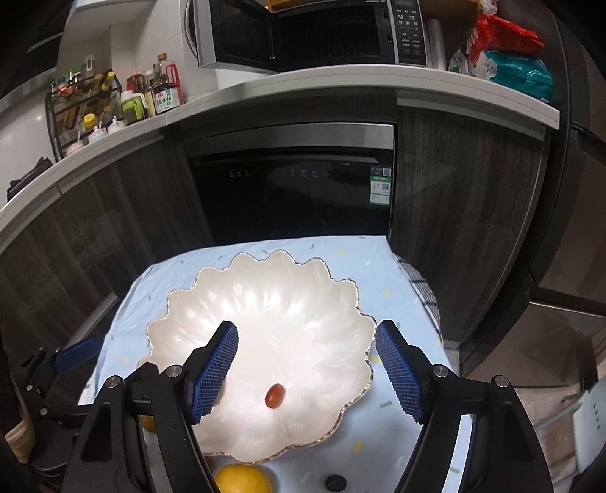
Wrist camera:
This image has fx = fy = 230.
### Is it the small red fruit @ (x=274, y=396) or the white scalloped bowl @ (x=264, y=292) that's farther from the camera?
the white scalloped bowl

### Let me know the depth of point (x=328, y=331). No need to be exact.
0.29 m

### Camera-to-checked towel @ (x=420, y=288) range? No need to be exact.
0.34 m

